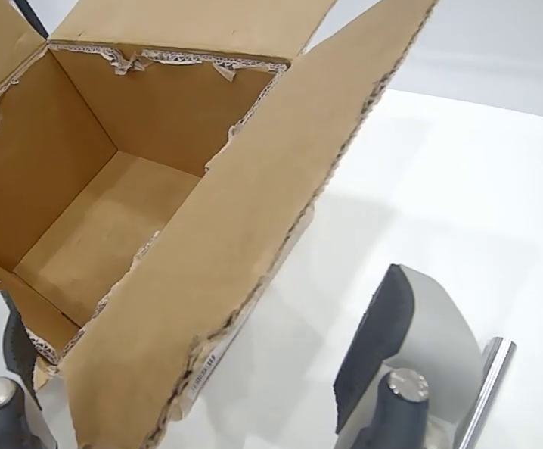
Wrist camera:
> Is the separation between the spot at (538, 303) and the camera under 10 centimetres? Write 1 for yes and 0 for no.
0
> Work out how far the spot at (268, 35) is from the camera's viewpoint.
About 26.2 centimetres from the camera.
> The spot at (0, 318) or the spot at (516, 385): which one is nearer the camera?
The closer one is the spot at (0, 318).
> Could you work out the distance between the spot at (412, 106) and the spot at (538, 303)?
Around 23.5 centimetres, point to point.
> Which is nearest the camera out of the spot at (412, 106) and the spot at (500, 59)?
That's the spot at (412, 106).
